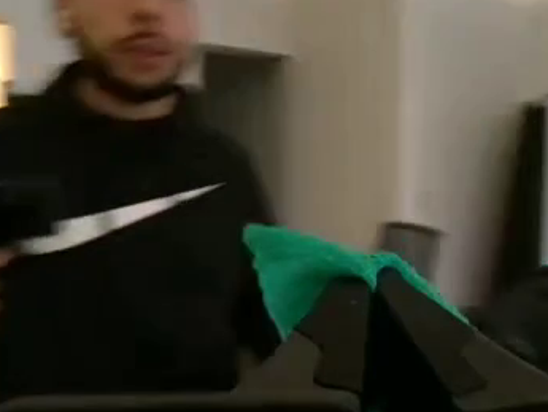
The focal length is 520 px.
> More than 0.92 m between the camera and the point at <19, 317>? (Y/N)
N.
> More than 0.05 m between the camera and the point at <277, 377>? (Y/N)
Y.
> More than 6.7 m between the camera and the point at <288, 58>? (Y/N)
N.
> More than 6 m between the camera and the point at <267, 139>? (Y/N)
N.
